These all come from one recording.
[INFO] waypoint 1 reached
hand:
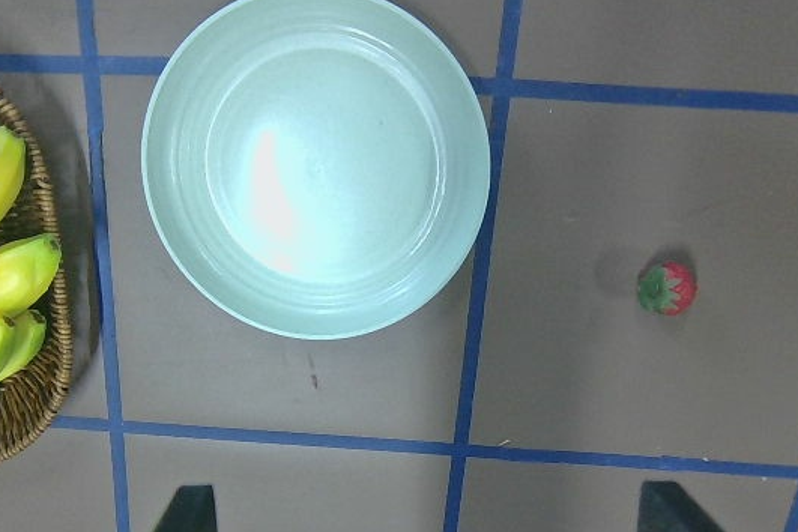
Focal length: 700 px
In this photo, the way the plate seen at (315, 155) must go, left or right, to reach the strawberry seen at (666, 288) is right.
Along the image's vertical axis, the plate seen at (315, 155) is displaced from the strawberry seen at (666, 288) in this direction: up.
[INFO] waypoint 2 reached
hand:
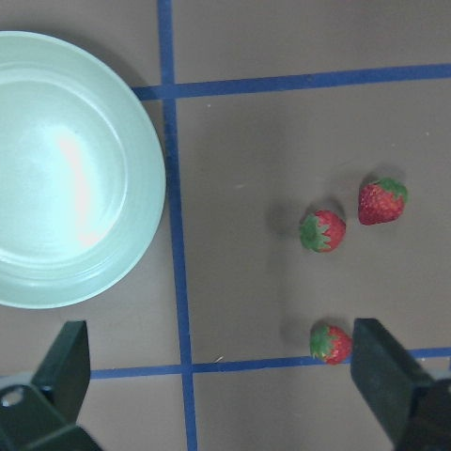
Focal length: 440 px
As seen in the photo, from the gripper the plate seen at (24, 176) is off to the left.
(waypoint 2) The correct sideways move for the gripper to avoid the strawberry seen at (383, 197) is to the left.
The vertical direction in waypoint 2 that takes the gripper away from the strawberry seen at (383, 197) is down.
